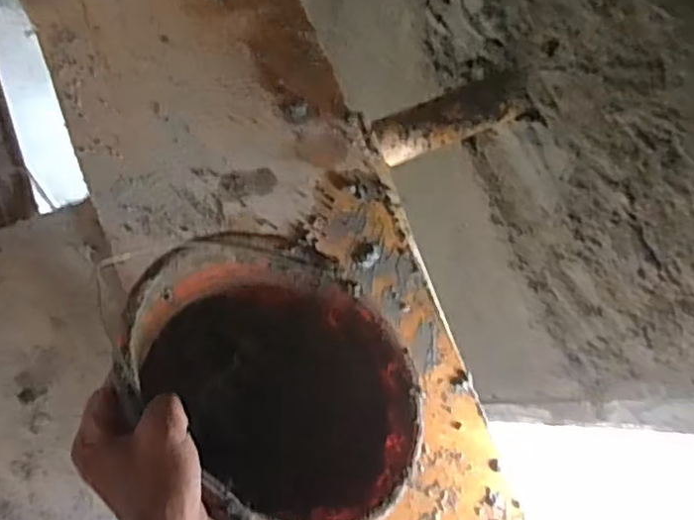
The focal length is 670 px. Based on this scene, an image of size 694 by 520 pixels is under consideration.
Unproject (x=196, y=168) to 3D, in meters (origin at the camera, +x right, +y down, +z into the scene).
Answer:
(-0.165, -0.099, 0.727)

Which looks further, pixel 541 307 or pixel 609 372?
pixel 541 307

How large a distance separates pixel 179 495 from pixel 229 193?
38.5 centimetres

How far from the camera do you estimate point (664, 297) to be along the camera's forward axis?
0.710m

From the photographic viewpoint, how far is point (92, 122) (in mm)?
719

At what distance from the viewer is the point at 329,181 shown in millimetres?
738

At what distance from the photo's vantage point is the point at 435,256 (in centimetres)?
140.0

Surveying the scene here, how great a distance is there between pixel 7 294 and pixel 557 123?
639 mm

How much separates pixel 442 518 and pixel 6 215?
0.554 metres

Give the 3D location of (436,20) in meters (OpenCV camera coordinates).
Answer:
(0.124, -0.338, 0.970)

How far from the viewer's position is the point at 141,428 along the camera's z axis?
421mm

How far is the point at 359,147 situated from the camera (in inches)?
29.41

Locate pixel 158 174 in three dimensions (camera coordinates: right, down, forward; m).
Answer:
(-0.206, -0.092, 0.718)

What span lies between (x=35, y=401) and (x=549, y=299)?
2.195ft

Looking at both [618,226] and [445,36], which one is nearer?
[618,226]

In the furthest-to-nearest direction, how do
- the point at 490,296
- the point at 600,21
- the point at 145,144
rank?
the point at 490,296 → the point at 145,144 → the point at 600,21

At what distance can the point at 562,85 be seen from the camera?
0.751 meters

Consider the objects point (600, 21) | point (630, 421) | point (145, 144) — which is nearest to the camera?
point (600, 21)

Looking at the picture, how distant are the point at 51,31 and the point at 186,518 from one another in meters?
0.584

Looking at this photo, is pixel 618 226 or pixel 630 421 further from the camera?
pixel 630 421

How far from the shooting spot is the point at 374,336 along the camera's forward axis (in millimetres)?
578

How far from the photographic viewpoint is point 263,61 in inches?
29.93

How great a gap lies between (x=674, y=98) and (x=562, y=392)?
0.546 m
